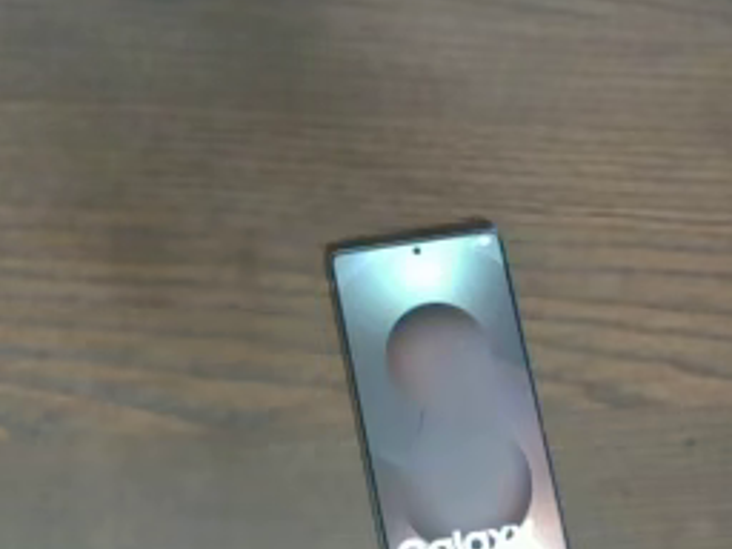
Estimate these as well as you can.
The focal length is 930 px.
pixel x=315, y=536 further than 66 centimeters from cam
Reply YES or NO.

NO

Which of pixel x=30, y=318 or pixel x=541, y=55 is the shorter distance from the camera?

pixel x=30, y=318

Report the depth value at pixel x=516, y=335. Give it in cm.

39.5 centimeters

